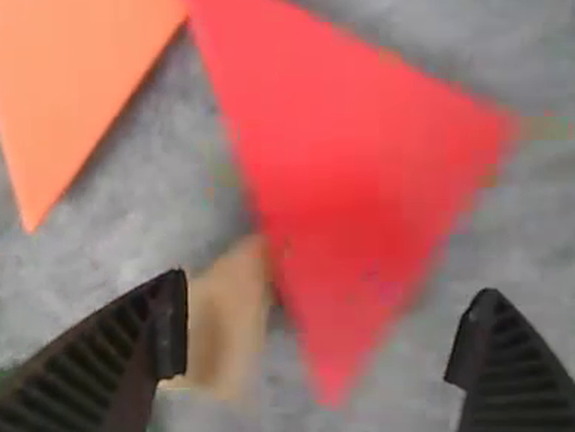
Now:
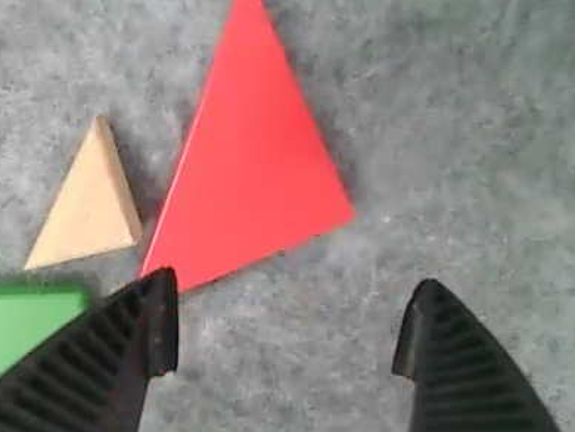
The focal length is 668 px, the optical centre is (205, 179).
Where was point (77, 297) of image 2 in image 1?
hidden
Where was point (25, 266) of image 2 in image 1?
hidden
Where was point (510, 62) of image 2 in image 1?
out of view
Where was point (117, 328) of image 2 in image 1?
on the gripper
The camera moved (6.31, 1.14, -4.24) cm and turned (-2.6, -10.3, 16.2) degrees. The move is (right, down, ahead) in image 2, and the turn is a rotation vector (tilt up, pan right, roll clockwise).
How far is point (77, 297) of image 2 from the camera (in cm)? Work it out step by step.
Same point in image 1: hidden, so can't triangulate
Depth by eye ≈ 18.6 cm
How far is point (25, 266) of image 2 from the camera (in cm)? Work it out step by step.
Same point in image 1: hidden, so can't triangulate
Depth by eye ≈ 19.0 cm
